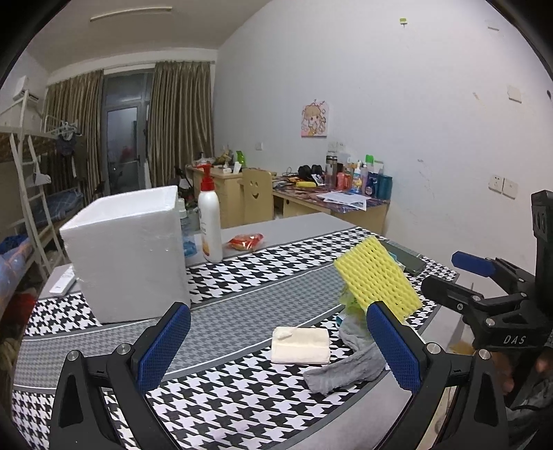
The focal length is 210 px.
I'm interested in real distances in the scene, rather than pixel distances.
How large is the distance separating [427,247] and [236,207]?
5.291ft

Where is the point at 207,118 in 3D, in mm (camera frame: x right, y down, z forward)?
(-1271, -2215, 3243)

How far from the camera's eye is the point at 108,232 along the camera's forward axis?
0.646 feet

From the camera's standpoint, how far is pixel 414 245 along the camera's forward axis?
3.633 ft

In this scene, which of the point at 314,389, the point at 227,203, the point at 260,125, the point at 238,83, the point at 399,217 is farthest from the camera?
the point at 238,83

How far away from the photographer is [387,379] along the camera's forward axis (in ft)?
0.627

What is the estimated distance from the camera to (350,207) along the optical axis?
92.1 cm

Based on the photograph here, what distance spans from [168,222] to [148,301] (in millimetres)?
123

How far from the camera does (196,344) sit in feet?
0.782

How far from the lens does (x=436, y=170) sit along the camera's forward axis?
2.911 ft

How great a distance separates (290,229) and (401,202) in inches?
35.33

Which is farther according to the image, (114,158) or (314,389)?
(114,158)

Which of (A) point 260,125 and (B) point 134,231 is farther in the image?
(A) point 260,125

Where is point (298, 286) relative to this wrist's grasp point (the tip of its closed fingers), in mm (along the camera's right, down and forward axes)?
(36, 45, 242)

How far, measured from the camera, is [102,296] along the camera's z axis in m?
0.218

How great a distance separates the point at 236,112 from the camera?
2.570 meters

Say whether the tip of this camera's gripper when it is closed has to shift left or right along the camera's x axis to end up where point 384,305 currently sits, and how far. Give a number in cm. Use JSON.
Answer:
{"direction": "right", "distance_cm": 5.5}

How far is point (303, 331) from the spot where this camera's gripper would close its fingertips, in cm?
14.7

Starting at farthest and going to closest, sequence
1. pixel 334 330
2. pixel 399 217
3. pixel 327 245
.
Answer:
1. pixel 399 217
2. pixel 327 245
3. pixel 334 330

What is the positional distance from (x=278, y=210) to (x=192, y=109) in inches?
124.18

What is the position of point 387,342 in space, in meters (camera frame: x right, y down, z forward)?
(0.051, 0.047, 0.082)

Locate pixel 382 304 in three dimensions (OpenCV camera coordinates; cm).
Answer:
(5.4, 3.3, 9.8)

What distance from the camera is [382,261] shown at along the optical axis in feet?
0.780

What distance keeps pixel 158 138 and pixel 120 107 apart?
1048 mm

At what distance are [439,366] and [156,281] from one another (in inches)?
11.76

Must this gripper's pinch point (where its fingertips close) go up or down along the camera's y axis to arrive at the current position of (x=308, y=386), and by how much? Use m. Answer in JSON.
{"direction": "down", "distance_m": 0.125}
